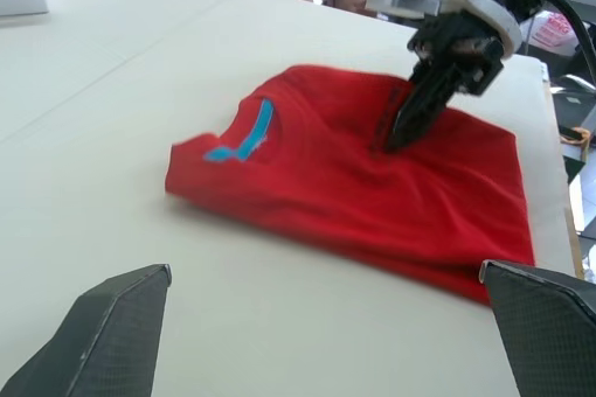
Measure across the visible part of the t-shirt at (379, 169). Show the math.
True span ~ 21.4 cm
Edge pixels: (234, 120), (527, 219)
Apparent span = sqrt((527 - 234)**2 + (219 - 120)**2) = 309 px
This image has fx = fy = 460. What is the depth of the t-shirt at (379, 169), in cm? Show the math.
Depth = focal length * true span / apparent span = 460 * 21.4 / 309 = 31.9 cm
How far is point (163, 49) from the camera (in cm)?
45.8
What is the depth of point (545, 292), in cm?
7.8
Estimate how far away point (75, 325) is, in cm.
6.8
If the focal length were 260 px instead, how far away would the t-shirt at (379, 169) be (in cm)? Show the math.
Depth = focal length * true span / apparent span = 260 * 21.4 / 309 = 18.0 cm
